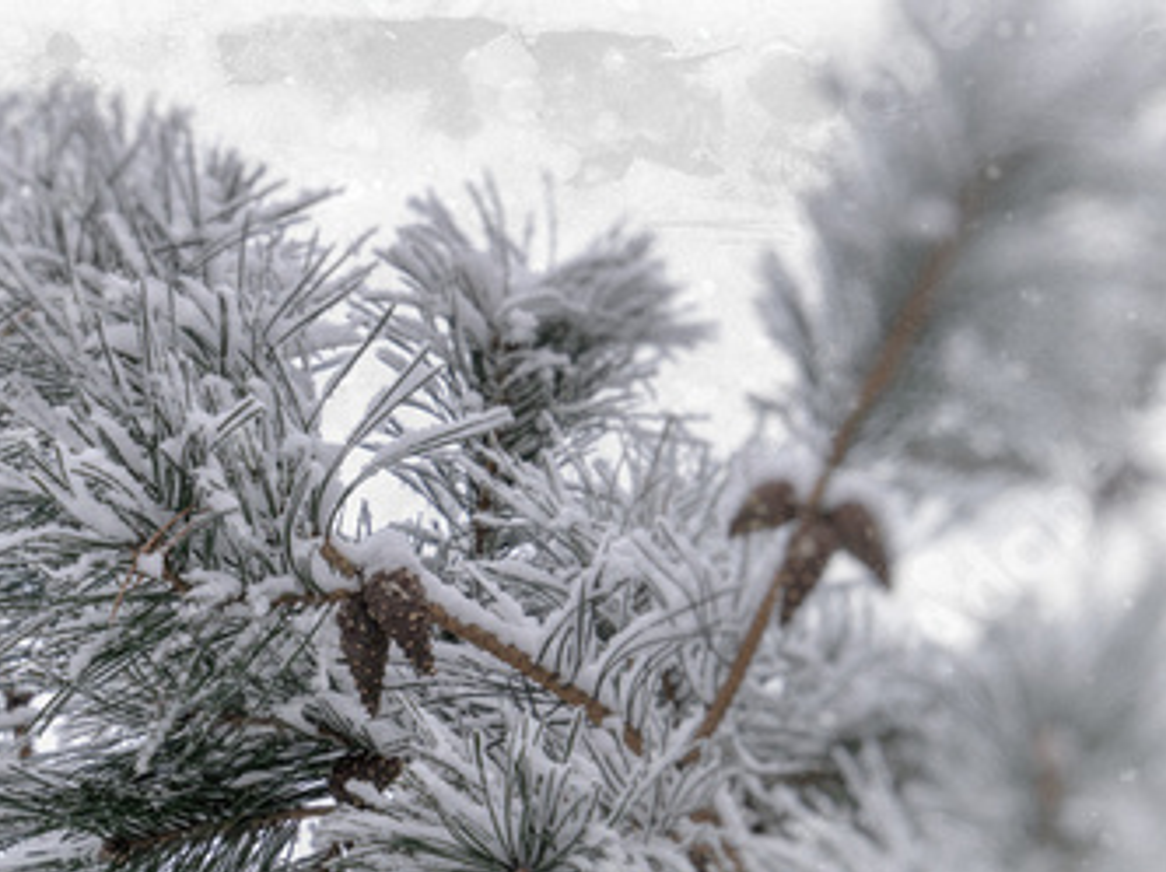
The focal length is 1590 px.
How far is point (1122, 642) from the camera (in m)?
0.318
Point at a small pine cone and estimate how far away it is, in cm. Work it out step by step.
Pixel: (362, 649)
Opposite edges: (351, 597), (376, 712)
Size in the image = √((376 − 351)² + (712 − 597)²) = 118 px
Actual size ≈ 4.0 cm
Depth = focal length × actual size / size in the image = 1590 × 4.0 / 118 = 53.9 cm
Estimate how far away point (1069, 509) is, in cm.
42.0
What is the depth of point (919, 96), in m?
0.384
